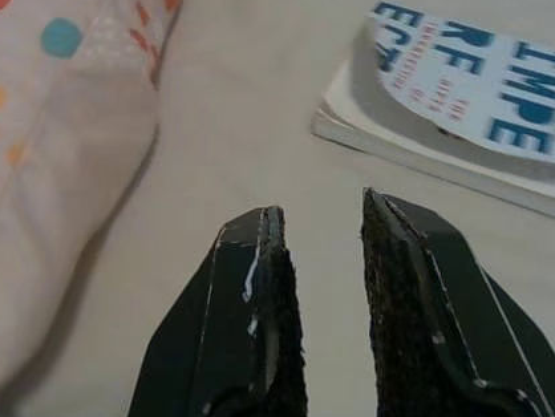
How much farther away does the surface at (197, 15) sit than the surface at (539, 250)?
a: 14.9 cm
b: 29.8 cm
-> a
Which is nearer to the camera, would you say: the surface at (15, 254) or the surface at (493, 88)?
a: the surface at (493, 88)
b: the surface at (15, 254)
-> b
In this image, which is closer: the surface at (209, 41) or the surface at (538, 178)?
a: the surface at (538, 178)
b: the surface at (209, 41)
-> a
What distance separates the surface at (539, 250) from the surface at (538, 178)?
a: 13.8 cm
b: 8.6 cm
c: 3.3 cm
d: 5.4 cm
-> d
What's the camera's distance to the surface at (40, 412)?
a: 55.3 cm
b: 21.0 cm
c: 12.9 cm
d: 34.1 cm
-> d
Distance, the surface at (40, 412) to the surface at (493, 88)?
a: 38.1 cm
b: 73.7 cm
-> a
